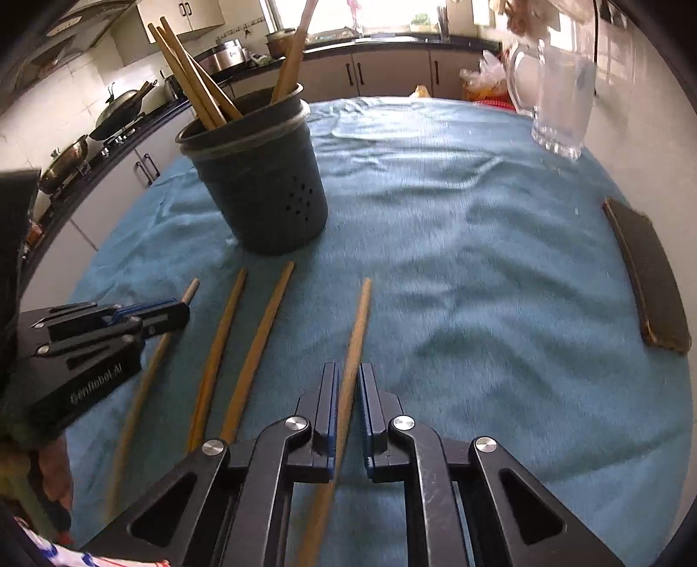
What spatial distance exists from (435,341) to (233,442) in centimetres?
11.8

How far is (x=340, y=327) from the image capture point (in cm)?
14.6

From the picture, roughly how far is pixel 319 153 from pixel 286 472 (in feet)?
0.95

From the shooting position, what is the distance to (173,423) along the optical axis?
0.419ft

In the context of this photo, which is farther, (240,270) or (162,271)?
(162,271)

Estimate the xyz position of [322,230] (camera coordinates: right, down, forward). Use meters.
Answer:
(-0.015, -0.052, 0.191)

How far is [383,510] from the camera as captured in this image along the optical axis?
3.60 inches

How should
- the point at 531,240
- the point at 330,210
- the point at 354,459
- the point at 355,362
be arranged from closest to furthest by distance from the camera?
1. the point at 354,459
2. the point at 355,362
3. the point at 531,240
4. the point at 330,210

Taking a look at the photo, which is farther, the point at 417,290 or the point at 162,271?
the point at 162,271

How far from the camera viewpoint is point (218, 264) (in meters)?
0.19

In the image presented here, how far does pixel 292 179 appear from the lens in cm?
14.4

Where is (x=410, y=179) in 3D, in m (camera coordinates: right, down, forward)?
(0.057, -0.106, 0.209)

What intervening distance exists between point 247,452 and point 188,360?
108mm

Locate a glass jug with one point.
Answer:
[557,87]

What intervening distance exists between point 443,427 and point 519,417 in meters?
0.04

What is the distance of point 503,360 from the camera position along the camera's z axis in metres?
0.12

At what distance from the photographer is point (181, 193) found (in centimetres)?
28.5

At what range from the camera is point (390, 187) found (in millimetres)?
206

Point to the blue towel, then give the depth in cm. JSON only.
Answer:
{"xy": [479, 262], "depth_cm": 15.3}
